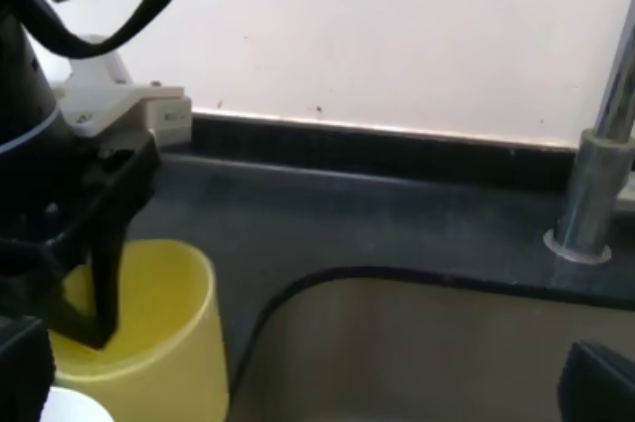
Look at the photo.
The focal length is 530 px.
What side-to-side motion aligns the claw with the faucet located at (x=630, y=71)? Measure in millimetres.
right by 213

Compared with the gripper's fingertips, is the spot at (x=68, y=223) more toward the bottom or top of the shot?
top

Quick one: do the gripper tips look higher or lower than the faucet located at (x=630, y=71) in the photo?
lower

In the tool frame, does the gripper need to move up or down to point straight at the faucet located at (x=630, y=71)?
down

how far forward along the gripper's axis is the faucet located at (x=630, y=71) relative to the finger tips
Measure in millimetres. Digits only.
273

